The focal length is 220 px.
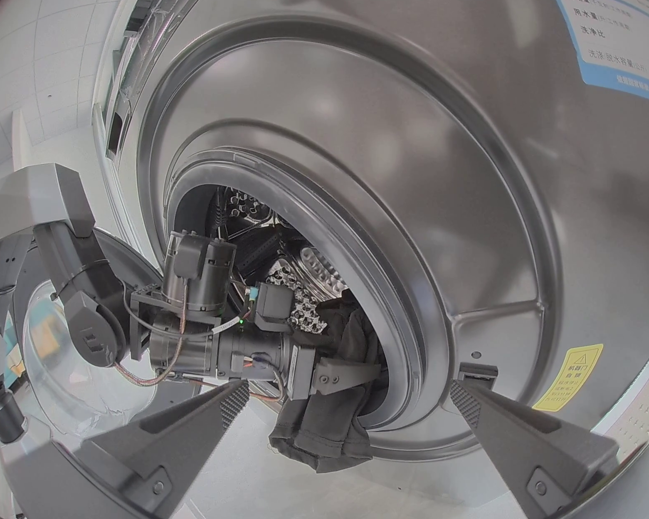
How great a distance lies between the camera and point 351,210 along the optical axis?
92mm

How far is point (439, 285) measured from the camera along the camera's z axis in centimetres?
8.3

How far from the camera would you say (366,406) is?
180 mm

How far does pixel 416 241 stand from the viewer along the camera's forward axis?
8.1 centimetres

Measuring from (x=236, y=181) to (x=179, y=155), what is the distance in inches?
3.51

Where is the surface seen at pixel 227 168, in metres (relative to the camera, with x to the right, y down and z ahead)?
(-0.057, -0.053, 0.117)

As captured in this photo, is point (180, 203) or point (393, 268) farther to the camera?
point (180, 203)

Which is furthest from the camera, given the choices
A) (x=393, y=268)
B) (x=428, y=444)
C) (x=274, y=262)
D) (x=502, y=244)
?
(x=274, y=262)

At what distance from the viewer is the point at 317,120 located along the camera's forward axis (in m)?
0.079

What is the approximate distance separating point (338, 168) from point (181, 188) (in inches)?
5.71

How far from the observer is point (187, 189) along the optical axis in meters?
0.152

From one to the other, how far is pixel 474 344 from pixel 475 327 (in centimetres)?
1.1

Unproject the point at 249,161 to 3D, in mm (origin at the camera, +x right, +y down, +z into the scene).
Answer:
(-40, -52, 108)

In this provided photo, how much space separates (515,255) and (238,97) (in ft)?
0.463

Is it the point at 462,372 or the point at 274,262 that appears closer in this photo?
the point at 462,372

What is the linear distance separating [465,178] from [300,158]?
2.69 inches

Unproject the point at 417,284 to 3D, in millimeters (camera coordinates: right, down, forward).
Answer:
(41, 11, 90)

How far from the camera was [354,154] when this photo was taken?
78mm

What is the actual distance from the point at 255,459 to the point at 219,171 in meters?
0.683

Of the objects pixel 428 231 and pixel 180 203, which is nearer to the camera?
pixel 428 231

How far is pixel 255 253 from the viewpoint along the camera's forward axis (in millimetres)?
482

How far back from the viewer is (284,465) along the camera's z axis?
411mm

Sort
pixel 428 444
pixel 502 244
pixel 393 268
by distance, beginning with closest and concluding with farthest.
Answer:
pixel 502 244
pixel 393 268
pixel 428 444
